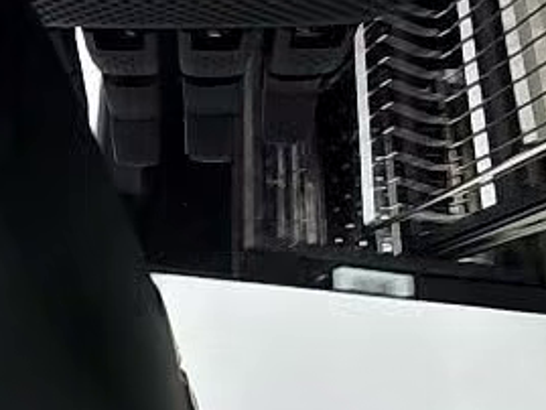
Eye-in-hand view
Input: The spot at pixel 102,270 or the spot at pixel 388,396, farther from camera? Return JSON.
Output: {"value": "spot at pixel 388,396"}
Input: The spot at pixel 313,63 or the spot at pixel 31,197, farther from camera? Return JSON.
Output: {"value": "spot at pixel 313,63"}
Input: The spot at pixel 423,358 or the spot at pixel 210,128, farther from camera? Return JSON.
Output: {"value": "spot at pixel 423,358"}
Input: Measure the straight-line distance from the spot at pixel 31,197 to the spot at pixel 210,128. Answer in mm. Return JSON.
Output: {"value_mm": 118}
